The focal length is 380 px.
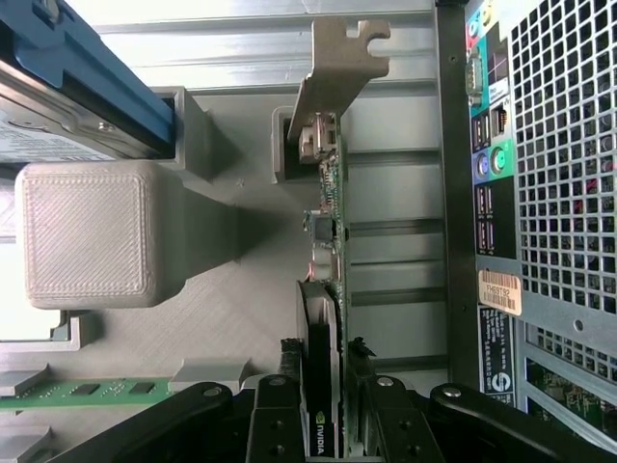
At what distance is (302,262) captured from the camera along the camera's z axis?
214 mm

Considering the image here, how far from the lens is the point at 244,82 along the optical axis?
8.42 inches

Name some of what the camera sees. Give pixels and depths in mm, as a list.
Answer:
- gpu [327, 242]: 141 mm

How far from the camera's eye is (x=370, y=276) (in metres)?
0.218

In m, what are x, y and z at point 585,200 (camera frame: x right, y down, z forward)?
(0.091, -0.012, 0.123)

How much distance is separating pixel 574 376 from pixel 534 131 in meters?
0.096

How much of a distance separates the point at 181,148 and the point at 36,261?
109 millimetres

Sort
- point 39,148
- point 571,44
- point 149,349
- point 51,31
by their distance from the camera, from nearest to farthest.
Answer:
1. point 51,31
2. point 571,44
3. point 39,148
4. point 149,349

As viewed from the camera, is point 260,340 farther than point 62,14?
Yes

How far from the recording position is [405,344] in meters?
0.218

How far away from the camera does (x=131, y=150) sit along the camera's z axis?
160 millimetres

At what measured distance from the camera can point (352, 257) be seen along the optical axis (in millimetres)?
218

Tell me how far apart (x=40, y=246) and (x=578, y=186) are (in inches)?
6.08

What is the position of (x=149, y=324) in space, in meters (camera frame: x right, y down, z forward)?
(-0.088, 0.049, 0.210)

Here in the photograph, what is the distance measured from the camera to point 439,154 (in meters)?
0.208

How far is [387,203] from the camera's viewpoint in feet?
0.711

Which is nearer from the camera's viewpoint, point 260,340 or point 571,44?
point 571,44

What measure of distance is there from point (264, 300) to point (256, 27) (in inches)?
6.08
